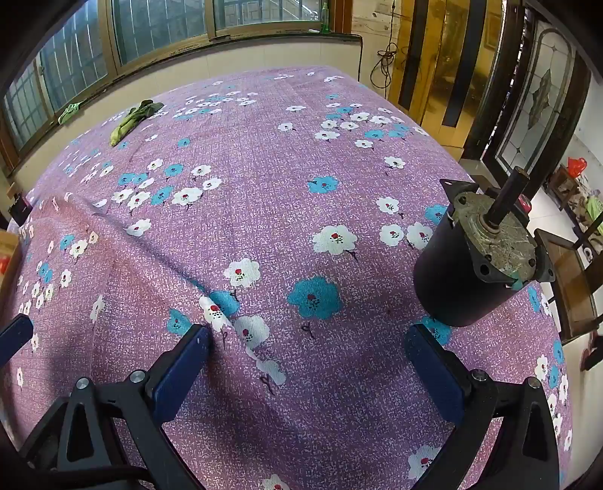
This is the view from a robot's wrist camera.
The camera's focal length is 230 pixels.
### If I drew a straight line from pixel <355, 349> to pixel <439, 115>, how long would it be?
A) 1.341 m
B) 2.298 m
A) 1.341 m

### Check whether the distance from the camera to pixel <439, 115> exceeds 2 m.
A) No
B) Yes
A) No

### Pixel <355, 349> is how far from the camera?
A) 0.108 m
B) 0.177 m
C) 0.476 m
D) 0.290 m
A) 0.108 m

